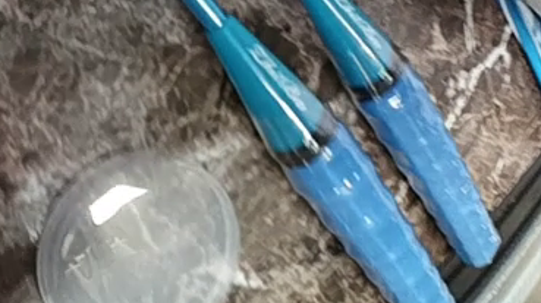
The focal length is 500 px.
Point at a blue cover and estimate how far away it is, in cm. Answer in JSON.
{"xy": [337, 183], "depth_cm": 15.8}
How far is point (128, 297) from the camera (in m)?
0.148
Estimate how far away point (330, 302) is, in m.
0.202
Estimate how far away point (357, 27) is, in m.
0.153
